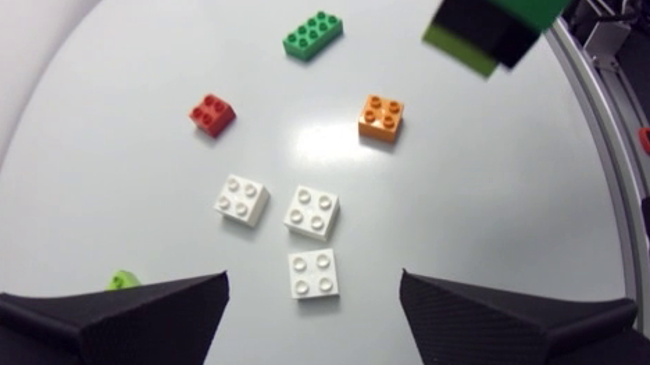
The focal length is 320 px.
Jaw opening for the orange brick at (384, 110)? Write numbers in words.

three centimetres

how far is it the green brick at (318, 32) to the orange brick at (384, 110)
Write numbers in words.

twelve centimetres

please estimate depth for the green brick at (318, 32)
Write numbers in words.

thirty centimetres

distance camera the orange brick at (384, 110)
Write numbers in words.

twenty-five centimetres

